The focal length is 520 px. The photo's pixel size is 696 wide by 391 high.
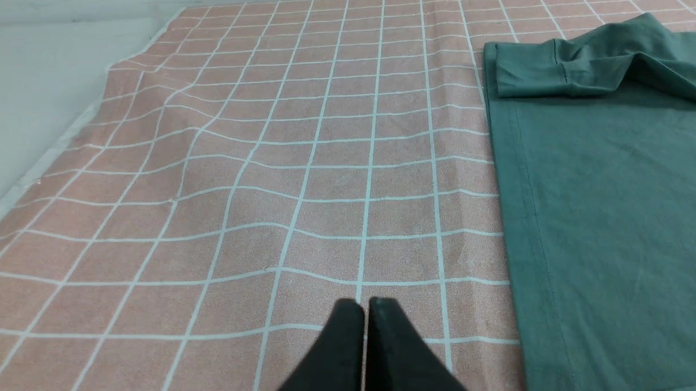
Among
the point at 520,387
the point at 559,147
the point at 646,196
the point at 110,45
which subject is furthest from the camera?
the point at 110,45

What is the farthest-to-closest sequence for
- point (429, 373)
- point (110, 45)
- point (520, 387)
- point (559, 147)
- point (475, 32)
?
point (110, 45) → point (475, 32) → point (559, 147) → point (520, 387) → point (429, 373)

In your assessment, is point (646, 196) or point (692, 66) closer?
point (646, 196)

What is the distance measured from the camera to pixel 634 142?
0.380 m

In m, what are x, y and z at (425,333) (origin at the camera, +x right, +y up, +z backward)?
(0.040, -0.072, -0.269)

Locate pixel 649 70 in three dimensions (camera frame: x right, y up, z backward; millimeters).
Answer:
(247, 102, -425)

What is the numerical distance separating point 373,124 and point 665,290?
24.8 centimetres

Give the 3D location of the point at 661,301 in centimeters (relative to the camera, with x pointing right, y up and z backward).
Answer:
(16.4, -5.6, -27.0)

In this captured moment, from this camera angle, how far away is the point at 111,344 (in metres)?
0.286

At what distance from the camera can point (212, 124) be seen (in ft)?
1.488

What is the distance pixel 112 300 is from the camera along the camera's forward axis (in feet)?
1.020

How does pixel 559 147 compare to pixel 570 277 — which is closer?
pixel 570 277

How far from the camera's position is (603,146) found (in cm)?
38.1

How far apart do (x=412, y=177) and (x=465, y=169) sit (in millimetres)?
39

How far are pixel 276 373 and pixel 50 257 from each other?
188 mm

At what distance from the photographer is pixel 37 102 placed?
56.2cm

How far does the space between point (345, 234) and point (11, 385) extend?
19.9cm

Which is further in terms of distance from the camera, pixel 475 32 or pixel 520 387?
pixel 475 32

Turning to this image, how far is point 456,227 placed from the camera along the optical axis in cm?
32.8

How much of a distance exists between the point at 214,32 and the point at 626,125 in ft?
1.568

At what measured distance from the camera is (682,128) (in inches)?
15.31

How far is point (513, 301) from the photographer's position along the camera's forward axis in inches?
11.00

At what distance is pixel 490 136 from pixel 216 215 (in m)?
0.217
